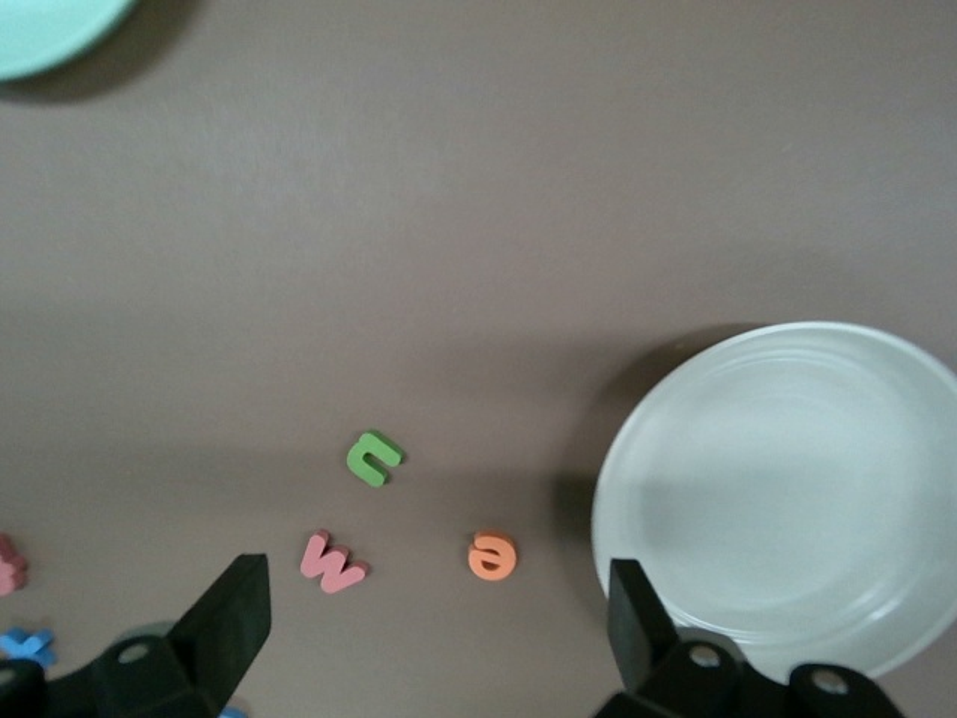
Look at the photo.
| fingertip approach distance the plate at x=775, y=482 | 13 cm. |
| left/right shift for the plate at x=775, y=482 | 17 cm right. |
